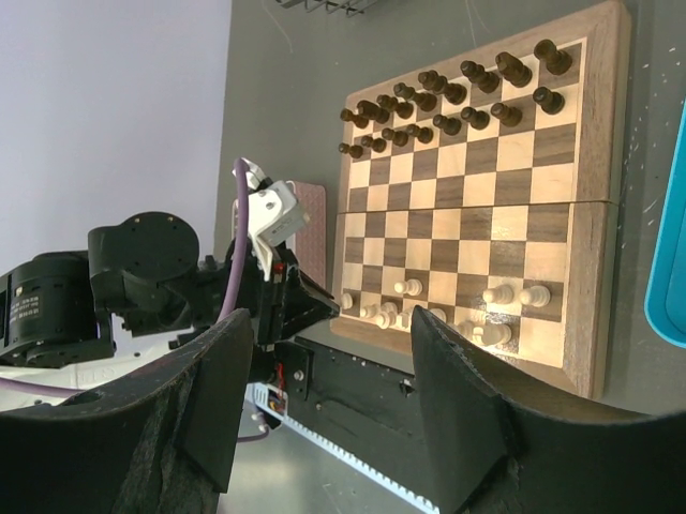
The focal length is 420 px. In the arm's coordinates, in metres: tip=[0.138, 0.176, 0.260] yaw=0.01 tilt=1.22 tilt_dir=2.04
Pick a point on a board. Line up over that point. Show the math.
Board: at (465, 213)
Spot straight below the gripper: (581, 318)
Offset right in the image: about -0.089 m
Offset up in the image: about 0.091 m
Image right, in the arm's axes = (cos(yaw), sin(yaw)) = (cos(0.01), sin(0.01)) = (1.000, 0.010)
Image up, in the arm's axes = (-sin(yaw), cos(yaw)) = (-0.010, 1.000)
Move = offset right * image right + offset up * image up = -0.089 * (1.000, 0.010) + 0.091 * (-0.010, 1.000) = (-0.090, 0.090) m
New position = tip + move = (0.138, 0.176) + (-0.090, 0.090) = (0.048, 0.266) m
Length of the move = sqrt((-0.090)^2 + 0.090^2) = 0.127 m
Lined up already (within 0.02 m)? 0.127 >= 0.02, so no
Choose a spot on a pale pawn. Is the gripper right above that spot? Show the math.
Pale pawn: at (537, 297)
Spot straight below the gripper: (581, 318)
Offset right in the image: about -0.024 m
Offset up in the image: about 0.015 m
Image right, in the arm's axes = (cos(yaw), sin(yaw)) = (cos(0.01), sin(0.01)) = (1.000, 0.010)
Image up, in the arm's axes = (-sin(yaw), cos(yaw)) = (-0.010, 1.000)
Move = offset right * image right + offset up * image up = -0.024 * (1.000, 0.010) + 0.015 * (-0.010, 1.000) = (-0.024, 0.015) m
New position = tip + move = (0.138, 0.176) + (-0.024, 0.015) = (0.114, 0.191) m
Length of the move = sqrt((-0.024)^2 + 0.015^2) = 0.028 m
Lined up (within 0.02 m)? 0.028 >= 0.02, so no
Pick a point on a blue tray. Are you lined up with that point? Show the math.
Blue tray: at (666, 295)
Spot straight below the gripper: (581, 318)
Offset right in the image: about 0.046 m
Offset up in the image: about 0.016 m
Image right, in the arm's axes = (cos(yaw), sin(yaw)) = (cos(0.01), sin(0.01)) = (1.000, 0.010)
Image up, in the arm's axes = (-sin(yaw), cos(yaw)) = (-0.010, 1.000)
Move = offset right * image right + offset up * image up = 0.046 * (1.000, 0.010) + 0.016 * (-0.010, 1.000) = (0.046, 0.016) m
New position = tip + move = (0.138, 0.176) + (0.046, 0.016) = (0.184, 0.192) m
Length of the move = sqrt(0.046^2 + 0.016^2) = 0.049 m
Lined up (within 0.02 m)? 0.049 >= 0.02, so no
